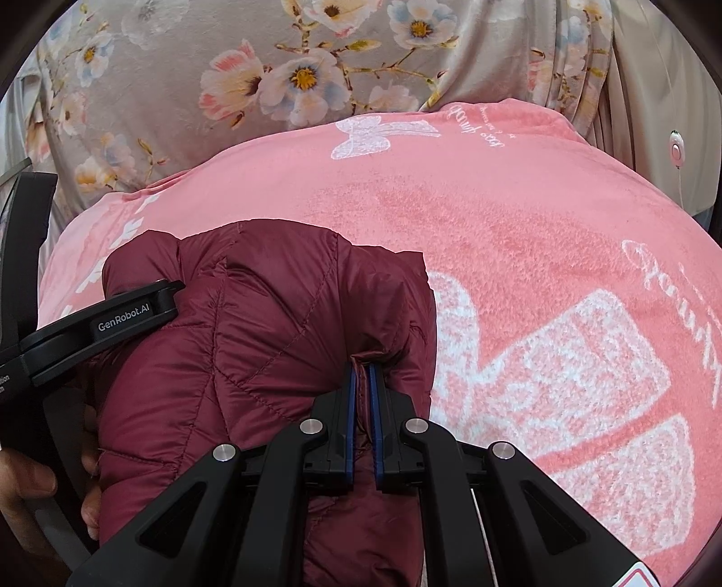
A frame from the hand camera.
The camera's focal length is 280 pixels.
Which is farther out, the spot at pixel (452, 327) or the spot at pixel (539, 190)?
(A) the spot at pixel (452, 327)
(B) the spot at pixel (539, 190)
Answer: (B) the spot at pixel (539, 190)
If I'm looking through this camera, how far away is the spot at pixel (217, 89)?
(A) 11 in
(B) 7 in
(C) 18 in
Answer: (C) 18 in
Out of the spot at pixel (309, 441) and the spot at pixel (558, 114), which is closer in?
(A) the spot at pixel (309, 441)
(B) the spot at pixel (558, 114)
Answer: (A) the spot at pixel (309, 441)
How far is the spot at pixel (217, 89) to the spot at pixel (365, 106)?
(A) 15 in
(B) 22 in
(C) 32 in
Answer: (A) 15 in
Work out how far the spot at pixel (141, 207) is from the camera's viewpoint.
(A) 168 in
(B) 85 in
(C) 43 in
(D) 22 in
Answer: (D) 22 in
